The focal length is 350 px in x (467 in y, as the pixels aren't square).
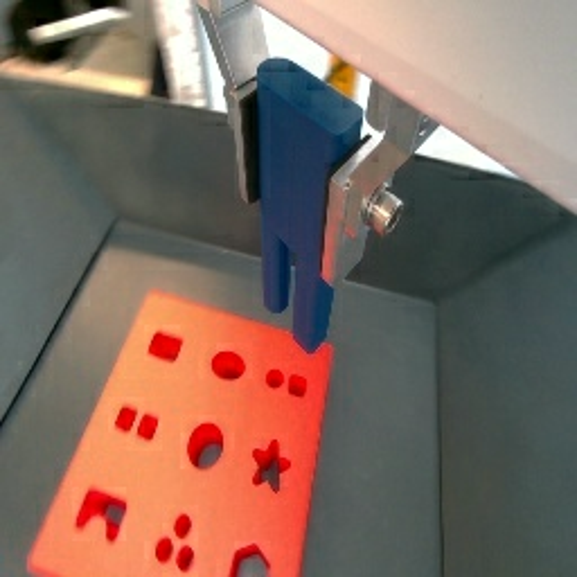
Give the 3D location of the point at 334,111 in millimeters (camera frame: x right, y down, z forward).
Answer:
(17, -43, 112)

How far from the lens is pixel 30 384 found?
0.426 metres

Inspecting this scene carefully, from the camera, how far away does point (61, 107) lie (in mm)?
456

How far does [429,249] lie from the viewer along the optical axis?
0.447m

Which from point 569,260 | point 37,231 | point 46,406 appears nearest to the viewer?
point 569,260

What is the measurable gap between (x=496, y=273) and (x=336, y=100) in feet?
1.328

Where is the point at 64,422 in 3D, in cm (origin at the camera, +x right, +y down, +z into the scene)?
(-25.4, 11.7, 40.6)

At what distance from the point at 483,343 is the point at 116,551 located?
41.4 cm

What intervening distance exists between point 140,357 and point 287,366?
0.536ft

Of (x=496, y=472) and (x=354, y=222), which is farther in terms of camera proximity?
(x=496, y=472)

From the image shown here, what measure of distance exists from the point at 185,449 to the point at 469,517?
11.19 inches

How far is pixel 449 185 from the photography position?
39.9 centimetres

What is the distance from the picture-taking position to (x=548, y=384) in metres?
0.337

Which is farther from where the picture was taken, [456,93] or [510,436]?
[510,436]

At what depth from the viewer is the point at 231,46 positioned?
0.398 feet

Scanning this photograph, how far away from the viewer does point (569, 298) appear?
35.2cm

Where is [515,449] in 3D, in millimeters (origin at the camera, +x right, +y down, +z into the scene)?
(226, 117, 337)

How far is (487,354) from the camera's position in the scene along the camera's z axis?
39.8 cm

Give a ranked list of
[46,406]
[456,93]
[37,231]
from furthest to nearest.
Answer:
[37,231], [46,406], [456,93]

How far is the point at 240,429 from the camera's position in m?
0.356

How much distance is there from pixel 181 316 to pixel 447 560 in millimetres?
339

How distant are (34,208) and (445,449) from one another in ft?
1.850

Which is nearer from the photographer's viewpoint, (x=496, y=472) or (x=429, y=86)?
(x=429, y=86)
